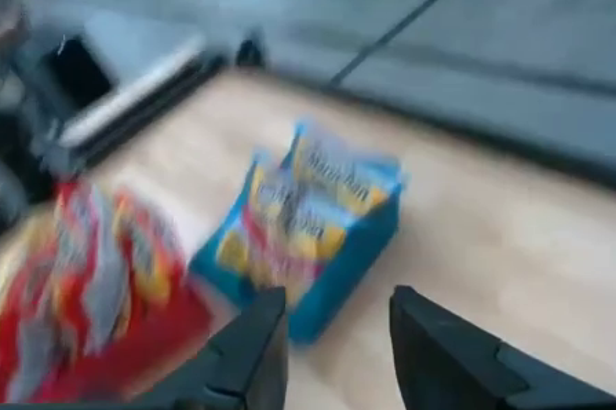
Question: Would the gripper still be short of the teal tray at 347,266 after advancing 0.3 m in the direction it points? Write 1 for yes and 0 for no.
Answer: 0

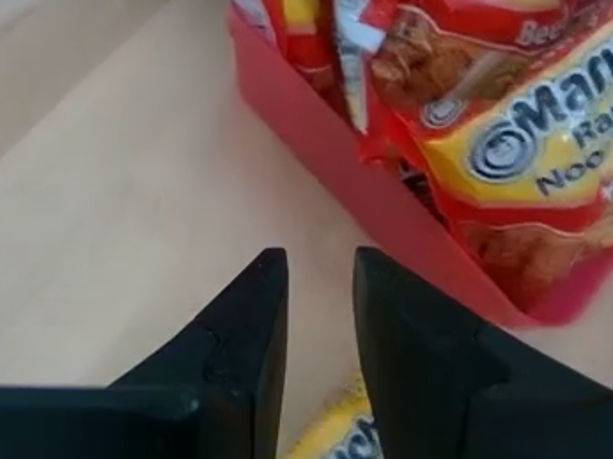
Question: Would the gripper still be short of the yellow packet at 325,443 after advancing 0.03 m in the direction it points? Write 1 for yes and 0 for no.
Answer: 1

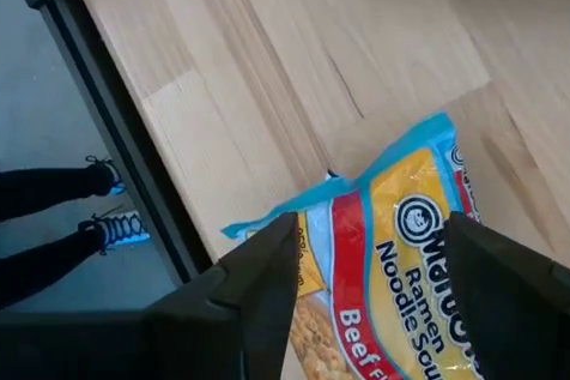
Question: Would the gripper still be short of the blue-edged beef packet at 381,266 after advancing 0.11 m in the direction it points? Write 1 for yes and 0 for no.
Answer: 0

